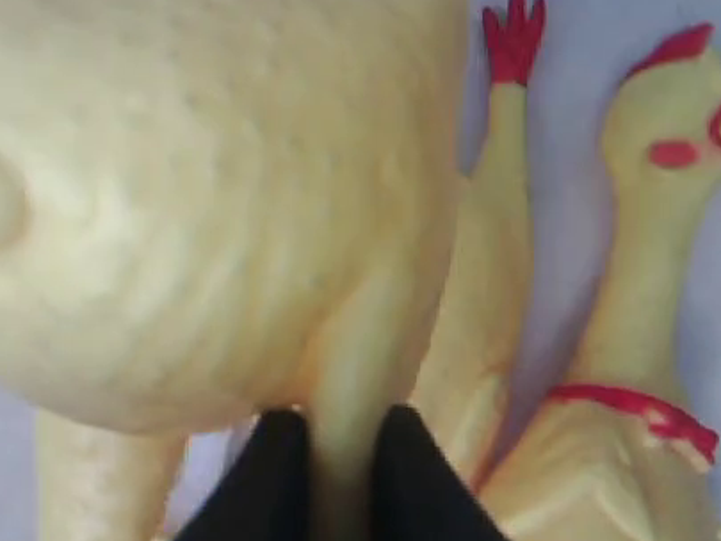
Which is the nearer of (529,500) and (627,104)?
(529,500)

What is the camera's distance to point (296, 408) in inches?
4.46

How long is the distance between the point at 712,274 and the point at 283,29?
0.283m

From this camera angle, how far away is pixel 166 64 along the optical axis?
0.092 metres

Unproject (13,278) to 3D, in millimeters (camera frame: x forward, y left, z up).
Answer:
(92, 37, -1)

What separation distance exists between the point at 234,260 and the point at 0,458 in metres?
0.266

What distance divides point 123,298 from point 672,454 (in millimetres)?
214

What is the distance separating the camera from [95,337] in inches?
3.71

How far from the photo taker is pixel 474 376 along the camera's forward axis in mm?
272

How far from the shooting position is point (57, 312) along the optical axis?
9.3 centimetres

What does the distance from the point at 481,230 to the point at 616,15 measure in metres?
0.159

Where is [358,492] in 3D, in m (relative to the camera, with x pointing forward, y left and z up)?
(0.108, 0.000, -0.027)

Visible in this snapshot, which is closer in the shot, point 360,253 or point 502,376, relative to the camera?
point 360,253

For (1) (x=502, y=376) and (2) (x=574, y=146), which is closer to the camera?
(1) (x=502, y=376)

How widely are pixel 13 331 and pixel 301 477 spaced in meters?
0.036

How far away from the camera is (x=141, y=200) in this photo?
0.295 ft

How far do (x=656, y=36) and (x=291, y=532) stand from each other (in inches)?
13.27

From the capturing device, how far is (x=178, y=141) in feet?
0.297

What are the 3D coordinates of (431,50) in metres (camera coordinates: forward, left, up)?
(0.111, -0.009, 0.028)

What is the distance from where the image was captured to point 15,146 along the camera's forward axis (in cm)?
8.9

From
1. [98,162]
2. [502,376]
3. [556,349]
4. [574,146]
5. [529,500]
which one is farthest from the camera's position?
[574,146]

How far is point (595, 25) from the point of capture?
1.239 ft

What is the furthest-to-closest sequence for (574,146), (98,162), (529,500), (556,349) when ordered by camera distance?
(574,146)
(556,349)
(529,500)
(98,162)
